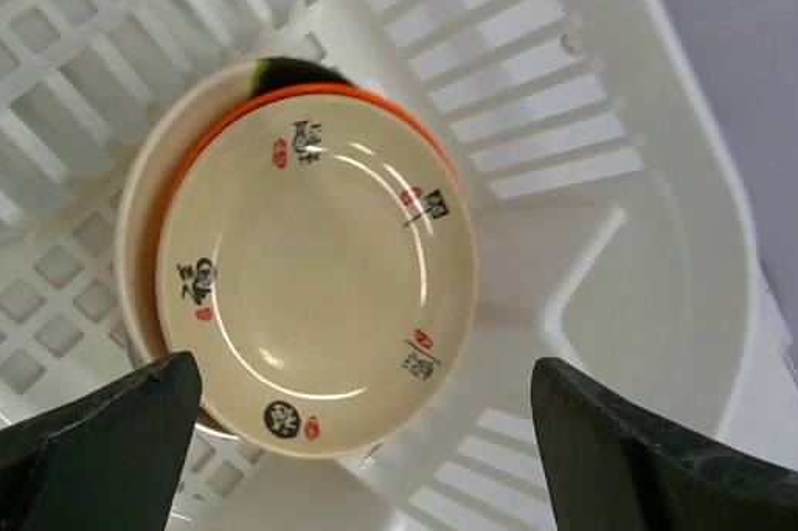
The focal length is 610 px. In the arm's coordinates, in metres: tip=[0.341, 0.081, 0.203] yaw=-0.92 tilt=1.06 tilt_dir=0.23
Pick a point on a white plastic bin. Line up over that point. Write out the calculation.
White plastic bin: at (52, 38)
Going straight down, the gripper lands at: (208, 351)
Gap right in the image ≈ -0.051 m
Gap up in the image ≈ 0.137 m
Image right, in the arm's axes = (cos(yaw), sin(yaw)) = (cos(-0.92), sin(-0.92)) = (0.606, -0.796)
Image up, in the arm's axes = (-sin(yaw), cos(yaw)) = (0.796, 0.606)
Move = gap right × image right + gap up × image up = -0.051 × (0.606, -0.796) + 0.137 × (0.796, 0.606) = (0.078, 0.124) m
New position = tip + move = (0.341, 0.081) + (0.078, 0.124) = (0.419, 0.205) m
Distance to move = √(0.078² + 0.124²) = 0.146 m
Lined up to begin with (within 0.02 m)? 0.146 ≥ 0.02, so no
